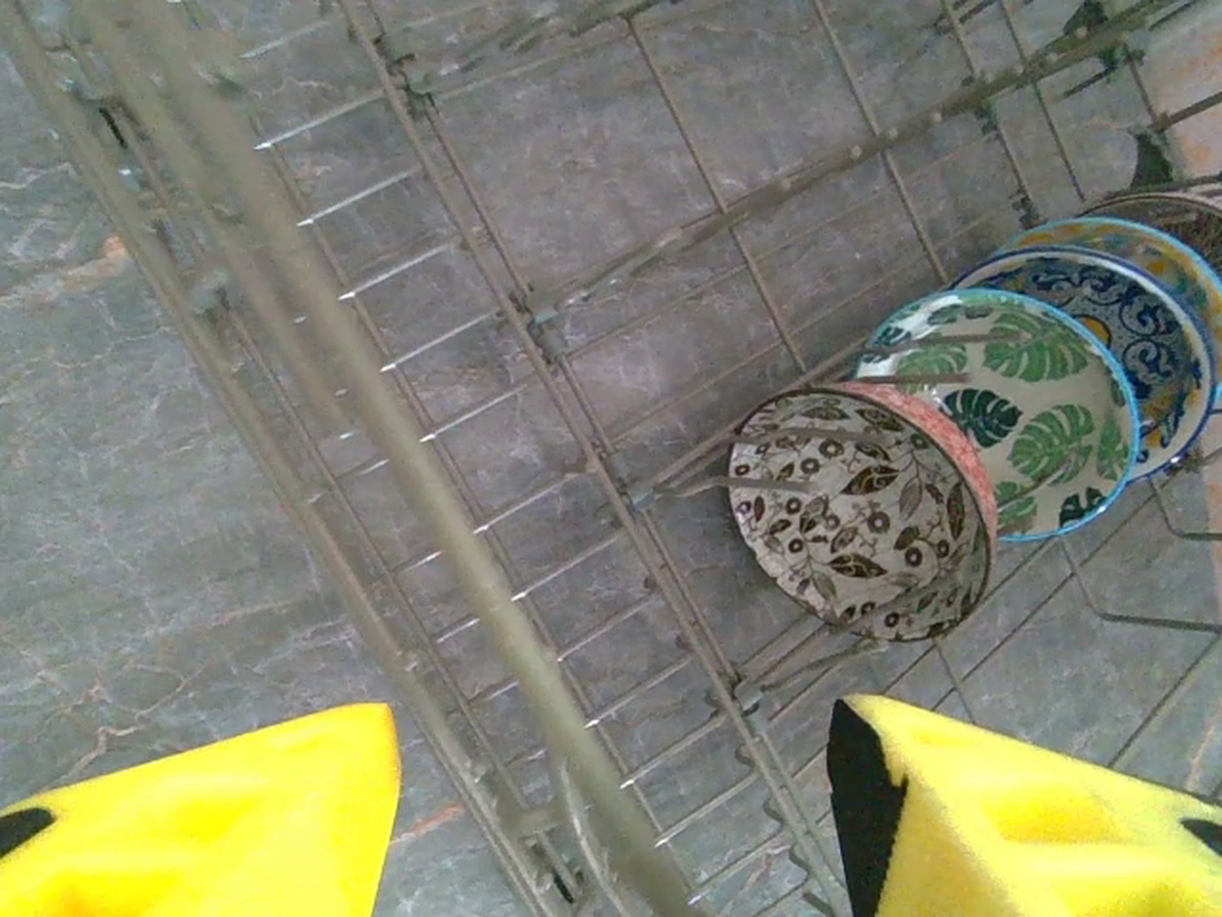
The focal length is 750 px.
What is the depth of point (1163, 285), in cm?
30.5
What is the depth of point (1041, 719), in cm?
44.2
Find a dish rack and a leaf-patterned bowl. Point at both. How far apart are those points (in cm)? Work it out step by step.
Dish rack: pixel (430, 323), depth ≈ 32.6 cm
Leaf-patterned bowl: pixel (1037, 392), depth ≈ 35.5 cm
Gap across the image ≈ 28.3 cm
Depth gap = 35.5 − 32.6 = 2.9 cm
Total distance = √(gap across the image² + depth gap²) = √(28.3² + 2.9²) = 28.4 cm
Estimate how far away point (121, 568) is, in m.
0.27
